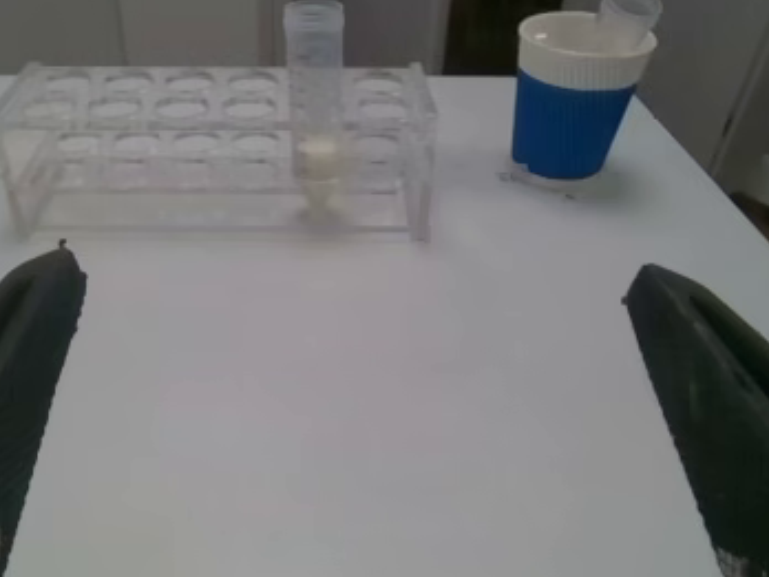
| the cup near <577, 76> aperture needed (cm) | 6 |
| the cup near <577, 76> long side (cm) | 10 |
